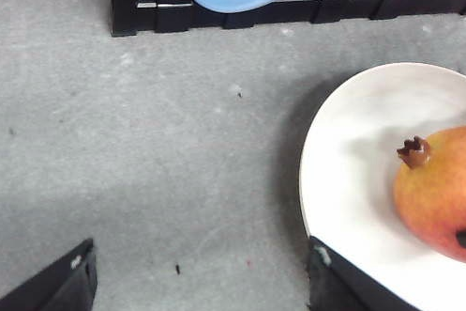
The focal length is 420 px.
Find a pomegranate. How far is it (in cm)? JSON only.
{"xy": [448, 196], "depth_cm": 22.4}
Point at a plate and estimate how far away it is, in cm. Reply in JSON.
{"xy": [340, 160], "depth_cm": 29.0}
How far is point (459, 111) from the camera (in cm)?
32.0
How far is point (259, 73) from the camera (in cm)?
30.8
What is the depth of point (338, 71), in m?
0.325
